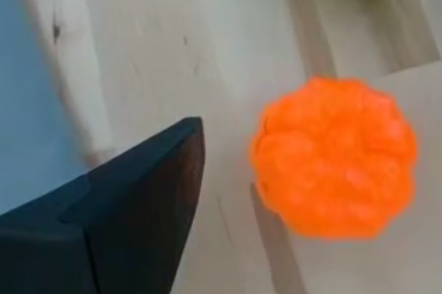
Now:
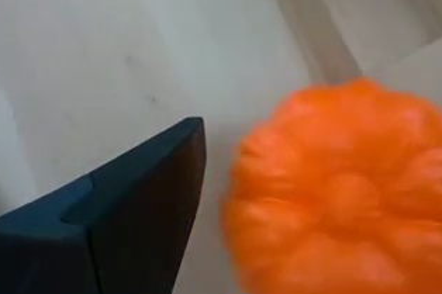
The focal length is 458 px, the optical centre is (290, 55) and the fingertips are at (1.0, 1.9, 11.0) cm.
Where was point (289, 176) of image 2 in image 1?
[302, 126]
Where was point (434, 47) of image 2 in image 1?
[391, 77]
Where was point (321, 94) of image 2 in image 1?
[329, 83]
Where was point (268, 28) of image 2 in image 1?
[284, 41]
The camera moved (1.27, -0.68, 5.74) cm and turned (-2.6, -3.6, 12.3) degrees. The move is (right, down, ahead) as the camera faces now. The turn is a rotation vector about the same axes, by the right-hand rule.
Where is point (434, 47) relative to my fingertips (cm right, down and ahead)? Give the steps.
Same point in image 1: (391, 77)
Lens distortion: small, but the point shifts too little to triangulate reliably
Estimated depth ≈ 12.1 cm
Right of the camera = (x - centre x) × depth / focal length = (434 - 290) × 12.1 / 458 = 3.8 cm
Down from the camera = (y - centre y) × depth / focal length = (47 - 55) × 12.1 / 458 = -0.2 cm
Offset = (right, down, depth) - fingertips = (3.8, -0.2, 12.1) - (1.0, 1.9, 11.0) = (2.8, -2.1, 1.1) cm
Would closing now pinch that exact spot? no
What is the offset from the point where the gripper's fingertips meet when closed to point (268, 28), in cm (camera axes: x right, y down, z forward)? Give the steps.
Same point in image 1: (284, 41)
Lens distortion: small
With the camera's turn undone = (284, 41) rotated by (2.6, 3.6, -12.3) degrees = (308, 19)
Shift in x = 308 - 268 = 40 px
Pixels from centre = 308 - 290 = 18 px
Depth = (focal length × move right - pixels from centre × move ahead) / shift = (458 × 1.27 - 18 × 5.74) / 40 = (581.66 - 103.32) / 40 = 478.34 / 40 = 12.0 cm
Right of the camera = (x - centre x) × depth / focal length = (268 - 290) × 12.0 / 458 = -0.6 cm
Down from the camera = (y - centre y) × depth / focal length = (28 - 55) × 12.0 / 458 = -0.7 cm
Offset = (right, down, depth) - fingertips = (-0.6, -0.7, 12.0) - (1.0, 1.9, 11.0) = (-1.6, -2.6, 1.0) cm
Would closing now pinch that exact spot? no
